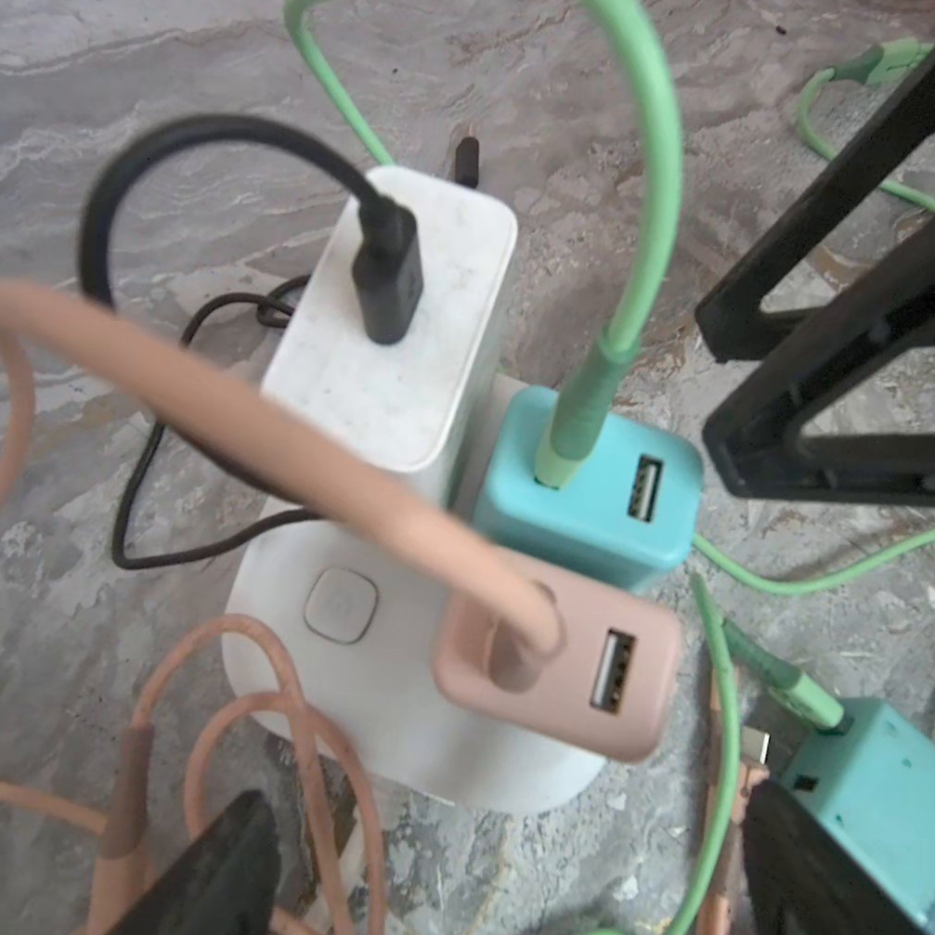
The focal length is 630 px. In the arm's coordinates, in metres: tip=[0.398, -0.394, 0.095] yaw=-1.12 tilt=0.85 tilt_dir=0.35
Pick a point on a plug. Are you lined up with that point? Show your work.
Plug: at (610, 525)
Where the gripper would land if lowered straight down: (480, 787)
Gap right in the image ≈ 0.019 m
Gap up in the image ≈ 0.043 m
Image right, in the arm's axes = (cos(yaw), sin(yaw)) = (cos(-1.12), sin(-1.12)) = (0.436, -0.900)
Image up, in the arm's axes = (-sin(yaw), cos(yaw)) = (0.900, 0.436)
Move = gap right · image right + gap up · image up = 0.019 · (0.436, -0.900) + 0.043 · (0.900, 0.436) = (0.047, 0.002) m
Goal = tip + move = (0.398, -0.394) + (0.047, 0.002) = (0.445, -0.392) m
Distance to move = √(0.047² + 0.002²) = 0.047 m
Lined up (within 0.02 m)? 0.047 ≥ 0.02, so no
